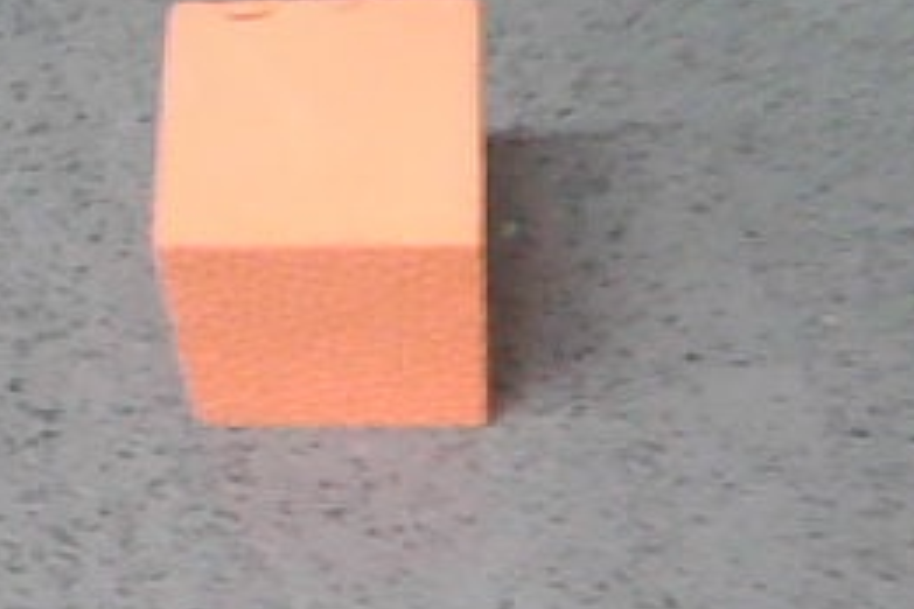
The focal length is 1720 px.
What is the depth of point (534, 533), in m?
0.341
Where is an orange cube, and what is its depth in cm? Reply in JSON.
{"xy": [320, 211], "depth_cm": 30.6}
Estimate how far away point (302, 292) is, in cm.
31.5
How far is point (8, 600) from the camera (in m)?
0.339
